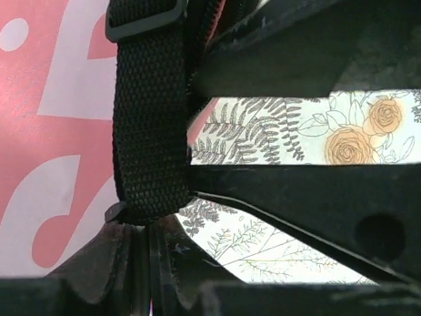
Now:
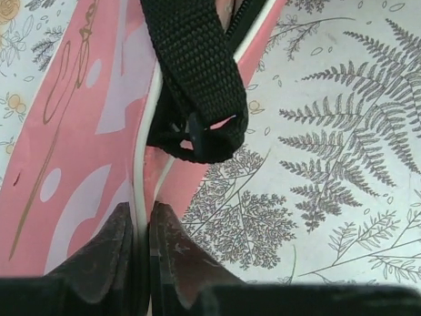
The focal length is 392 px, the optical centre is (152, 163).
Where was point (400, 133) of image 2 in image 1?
[274, 146]
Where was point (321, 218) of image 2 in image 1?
[201, 224]
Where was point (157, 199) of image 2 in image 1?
moved
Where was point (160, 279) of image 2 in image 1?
on the gripper
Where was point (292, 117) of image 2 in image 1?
hidden
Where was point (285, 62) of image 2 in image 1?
hidden
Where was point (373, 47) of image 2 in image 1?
hidden
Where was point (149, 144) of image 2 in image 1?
moved
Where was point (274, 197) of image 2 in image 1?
hidden
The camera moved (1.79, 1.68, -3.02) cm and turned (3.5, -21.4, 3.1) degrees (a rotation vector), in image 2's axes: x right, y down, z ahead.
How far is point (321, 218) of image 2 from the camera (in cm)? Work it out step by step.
In image 1: (201, 224)
Lens distortion: small
Without the rotation = (201, 224) rotated by (-3.5, 21.4, -3.1) degrees = (371, 251)
Parallax in x = 371 − 321 = 50 px
Pixels from centre = 371 − 152 = 219 px
Depth = (focal length × move right − pixels from centre × move ahead) / parallax = (392 × 1.79 − 219 × (-3.02)) / 50 = (701.68 − (-661.38)) / 50 = 1363.06 / 50 = 27.3 cm
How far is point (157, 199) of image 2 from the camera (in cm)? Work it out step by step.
In image 1: it moved, so can't triangulate
Depth by eye ≈ 13.1 cm
